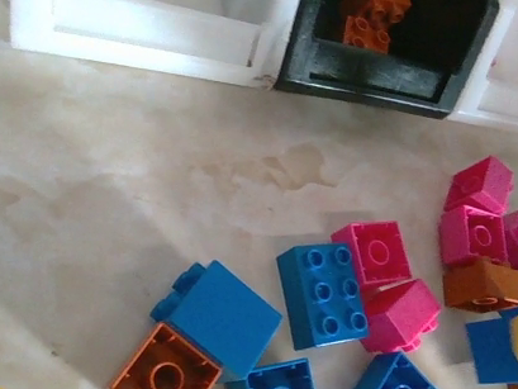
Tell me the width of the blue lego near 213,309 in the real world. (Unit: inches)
The blue lego near 213,309: about 1.3 in.
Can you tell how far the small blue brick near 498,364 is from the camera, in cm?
Somewhere near 26.6 cm.
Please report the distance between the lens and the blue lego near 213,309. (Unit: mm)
It's 197 mm away.
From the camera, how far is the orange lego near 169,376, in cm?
About 19.6 cm from the camera.
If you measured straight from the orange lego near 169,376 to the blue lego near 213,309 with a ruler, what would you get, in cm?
approx 3.2 cm
